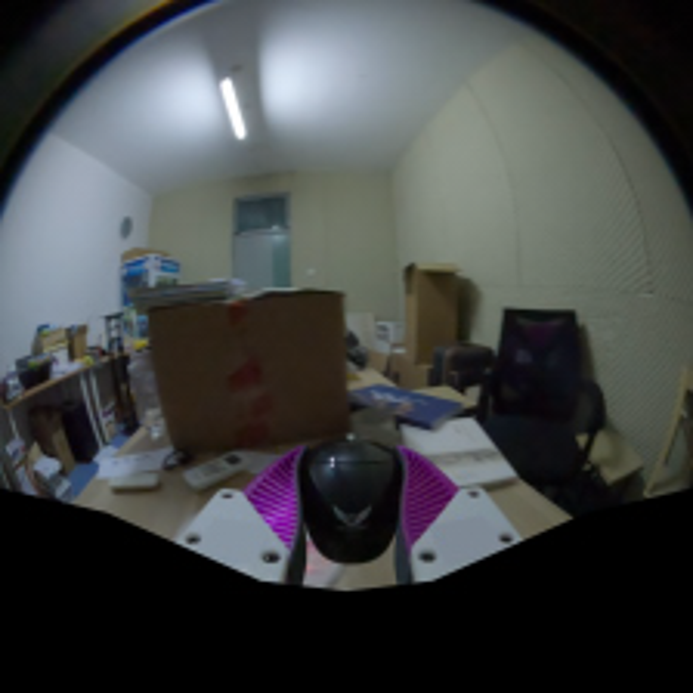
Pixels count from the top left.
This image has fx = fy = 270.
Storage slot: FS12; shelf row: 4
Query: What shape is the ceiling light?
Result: It is a long, thin, straight tube.
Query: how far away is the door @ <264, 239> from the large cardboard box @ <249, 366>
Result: Around 3561 millimetres.
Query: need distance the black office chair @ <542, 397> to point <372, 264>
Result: Around 3208 millimetres.
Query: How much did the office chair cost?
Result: Can't tell from the photo.
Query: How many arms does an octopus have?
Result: Eight arms
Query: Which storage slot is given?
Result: FS12
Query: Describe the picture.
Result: A gripper holds a black computer mouse over a cluttered desk in a room with cardboard boxes, papers and an office chair.
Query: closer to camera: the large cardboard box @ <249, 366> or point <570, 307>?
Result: The large cardboard box @ <249, 366>.
